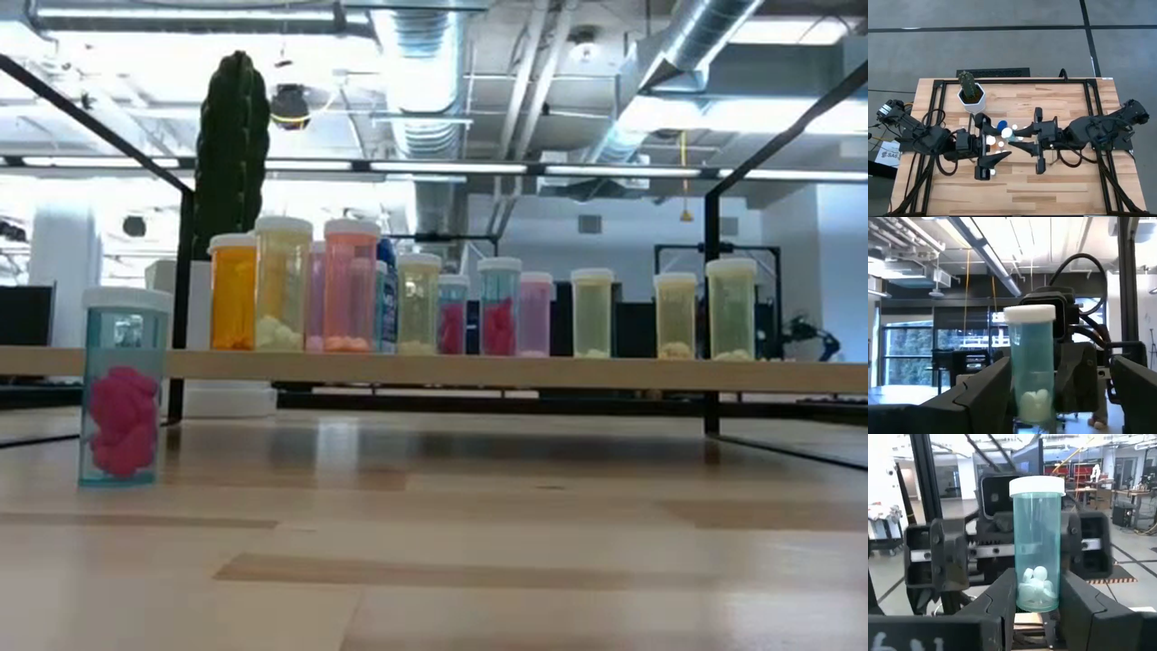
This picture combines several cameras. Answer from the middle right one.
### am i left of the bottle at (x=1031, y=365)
No

